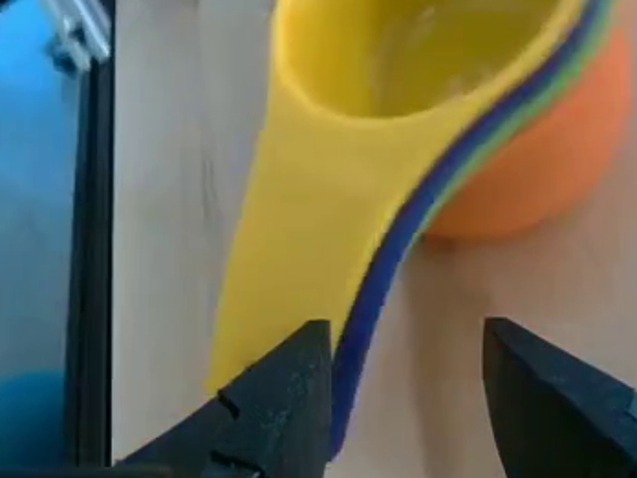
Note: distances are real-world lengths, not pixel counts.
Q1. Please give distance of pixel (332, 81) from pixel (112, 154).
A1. 152 mm.

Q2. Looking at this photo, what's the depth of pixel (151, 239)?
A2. 231 mm.

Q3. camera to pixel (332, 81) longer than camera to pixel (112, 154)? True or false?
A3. False.

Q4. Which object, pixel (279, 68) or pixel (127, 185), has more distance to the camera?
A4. Pixel (127, 185).

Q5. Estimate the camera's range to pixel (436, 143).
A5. 110 mm.

